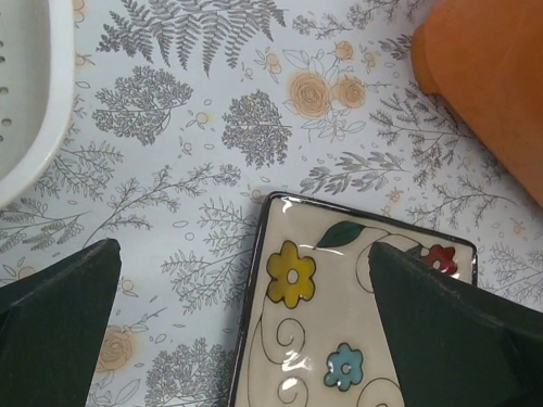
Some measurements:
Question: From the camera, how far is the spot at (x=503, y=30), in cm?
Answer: Its depth is about 30.9 cm.

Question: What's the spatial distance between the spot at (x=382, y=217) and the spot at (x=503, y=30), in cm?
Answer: Around 16.1 cm, point to point.

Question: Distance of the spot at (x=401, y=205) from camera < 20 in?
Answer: Yes

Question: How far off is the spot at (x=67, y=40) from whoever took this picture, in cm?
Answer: Maybe 20.8 cm.

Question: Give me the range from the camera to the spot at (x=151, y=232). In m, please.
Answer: I'd say 0.300 m.

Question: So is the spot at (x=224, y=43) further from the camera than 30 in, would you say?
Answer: No

